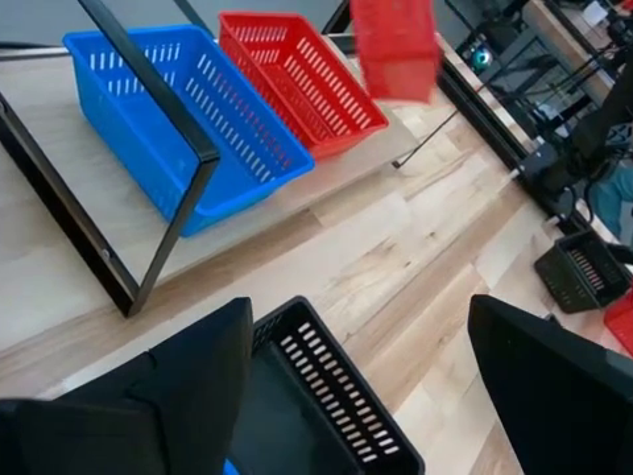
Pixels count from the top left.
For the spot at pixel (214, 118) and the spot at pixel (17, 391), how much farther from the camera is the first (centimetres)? 12.0 centimetres
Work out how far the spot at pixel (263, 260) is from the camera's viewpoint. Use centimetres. 39.3 centimetres
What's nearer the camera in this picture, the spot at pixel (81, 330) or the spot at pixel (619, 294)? The spot at pixel (81, 330)
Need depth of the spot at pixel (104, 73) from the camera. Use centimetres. 31.6 centimetres
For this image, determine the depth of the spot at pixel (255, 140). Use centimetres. 35.6 centimetres
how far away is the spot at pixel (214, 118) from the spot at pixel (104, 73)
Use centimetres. 9.0 centimetres
